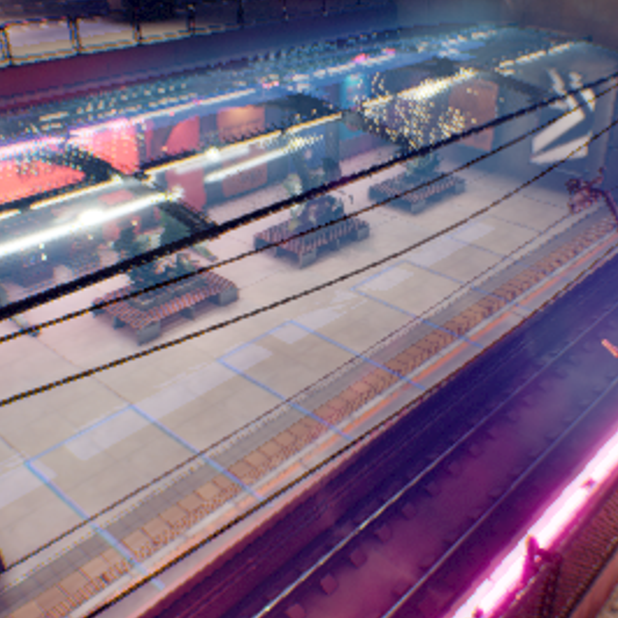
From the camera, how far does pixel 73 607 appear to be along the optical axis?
50.3 feet

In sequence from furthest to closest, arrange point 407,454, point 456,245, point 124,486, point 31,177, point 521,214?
point 521,214
point 456,245
point 31,177
point 407,454
point 124,486

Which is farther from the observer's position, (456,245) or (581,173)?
(581,173)

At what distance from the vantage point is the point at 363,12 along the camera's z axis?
116 feet

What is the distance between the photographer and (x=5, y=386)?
21.7 meters

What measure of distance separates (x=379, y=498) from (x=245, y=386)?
5036 millimetres

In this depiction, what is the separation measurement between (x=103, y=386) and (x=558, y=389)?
45.1 ft

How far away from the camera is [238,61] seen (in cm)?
3078

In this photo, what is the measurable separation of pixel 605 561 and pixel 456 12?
107 feet

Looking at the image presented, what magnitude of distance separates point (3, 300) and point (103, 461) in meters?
8.43

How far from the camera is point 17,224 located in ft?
87.0

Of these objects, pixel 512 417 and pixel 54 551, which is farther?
pixel 512 417

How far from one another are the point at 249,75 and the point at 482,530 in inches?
684

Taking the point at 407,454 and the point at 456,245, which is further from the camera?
the point at 456,245

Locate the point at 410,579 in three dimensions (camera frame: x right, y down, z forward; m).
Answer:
(2.36, 6.15, 17.05)

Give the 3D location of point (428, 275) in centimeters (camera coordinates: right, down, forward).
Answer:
(448, -127, 2708)

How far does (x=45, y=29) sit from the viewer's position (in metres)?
36.1

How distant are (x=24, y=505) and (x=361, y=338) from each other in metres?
10.6

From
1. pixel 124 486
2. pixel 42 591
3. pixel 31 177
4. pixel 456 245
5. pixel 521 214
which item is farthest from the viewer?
pixel 521 214

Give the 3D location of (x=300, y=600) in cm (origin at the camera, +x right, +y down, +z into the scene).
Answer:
(-12, 642, 1671)

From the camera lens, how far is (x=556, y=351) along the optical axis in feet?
80.5

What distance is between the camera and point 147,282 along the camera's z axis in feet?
77.4

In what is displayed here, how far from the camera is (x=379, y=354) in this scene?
22.8 m
